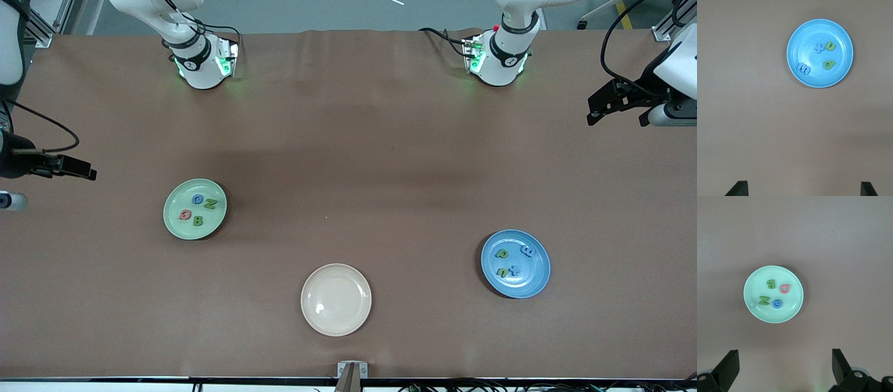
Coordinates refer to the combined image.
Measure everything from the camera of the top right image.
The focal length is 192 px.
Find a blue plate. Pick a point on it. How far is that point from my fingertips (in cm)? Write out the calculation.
Where the fingertips would meet: at (804, 192), depth ≈ 16.4 cm
Blue plate: at (842, 64), depth ≈ 58.7 cm
Ahead = object depth - fingertip depth = 58.7 - 16.4 = 42.3 cm
Right of the fingertips ≈ 9.1 cm
Down from the fingertips ≈ -23.5 cm
Straight-line distance = √(ahead² + right² + down²) = √(42.3² + 9.1² + (-23.5)²) = 49.2 cm
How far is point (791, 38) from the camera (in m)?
0.567
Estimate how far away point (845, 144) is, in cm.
64.0
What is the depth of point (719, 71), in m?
0.611
